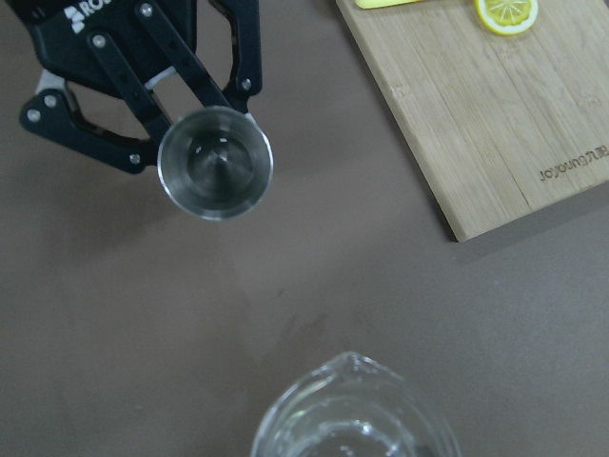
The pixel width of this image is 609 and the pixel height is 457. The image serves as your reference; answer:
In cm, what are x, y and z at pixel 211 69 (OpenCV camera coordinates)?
(-8.9, -14.9, 41.6)

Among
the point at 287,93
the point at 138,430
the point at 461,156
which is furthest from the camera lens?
the point at 287,93

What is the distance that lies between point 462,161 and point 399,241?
3.49 inches

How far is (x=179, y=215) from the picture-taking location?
0.38 m

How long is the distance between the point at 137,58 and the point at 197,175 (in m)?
0.06

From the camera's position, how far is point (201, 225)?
0.38 m

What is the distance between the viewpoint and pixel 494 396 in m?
0.35

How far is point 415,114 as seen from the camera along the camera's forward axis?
1.281 ft

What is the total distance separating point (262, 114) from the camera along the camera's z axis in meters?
0.41

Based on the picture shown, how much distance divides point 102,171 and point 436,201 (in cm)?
29.5

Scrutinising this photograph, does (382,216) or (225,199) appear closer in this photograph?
(225,199)

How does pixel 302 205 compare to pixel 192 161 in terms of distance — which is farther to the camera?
pixel 302 205

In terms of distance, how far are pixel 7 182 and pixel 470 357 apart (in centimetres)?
41.9

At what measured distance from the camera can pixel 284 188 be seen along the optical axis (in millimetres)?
388

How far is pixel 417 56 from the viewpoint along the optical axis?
40.5 centimetres

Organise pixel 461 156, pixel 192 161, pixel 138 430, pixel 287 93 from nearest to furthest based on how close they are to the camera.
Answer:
pixel 192 161
pixel 138 430
pixel 461 156
pixel 287 93

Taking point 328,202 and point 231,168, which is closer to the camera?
point 231,168

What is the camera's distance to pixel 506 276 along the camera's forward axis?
0.37 meters

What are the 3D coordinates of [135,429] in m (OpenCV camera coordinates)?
(-0.130, 0.155, 0.336)

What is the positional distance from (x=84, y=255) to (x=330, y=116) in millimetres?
246

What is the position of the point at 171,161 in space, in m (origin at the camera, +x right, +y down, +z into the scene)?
(-0.056, -0.027, 0.184)

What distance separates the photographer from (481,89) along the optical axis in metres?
0.40

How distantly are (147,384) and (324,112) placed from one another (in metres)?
0.28
